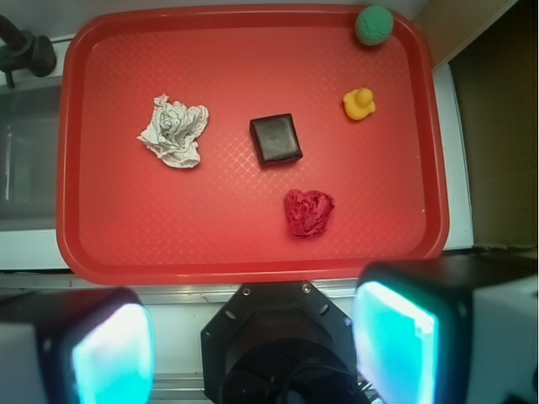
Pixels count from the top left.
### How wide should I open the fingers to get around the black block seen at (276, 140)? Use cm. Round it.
4 centimeters

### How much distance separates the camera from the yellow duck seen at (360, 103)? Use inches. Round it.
11 inches

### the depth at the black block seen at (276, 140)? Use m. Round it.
0.27 meters

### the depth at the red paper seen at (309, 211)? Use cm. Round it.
26 centimeters

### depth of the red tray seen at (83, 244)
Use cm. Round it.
27 centimeters

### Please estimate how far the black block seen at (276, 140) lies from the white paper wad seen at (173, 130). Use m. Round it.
0.10 meters

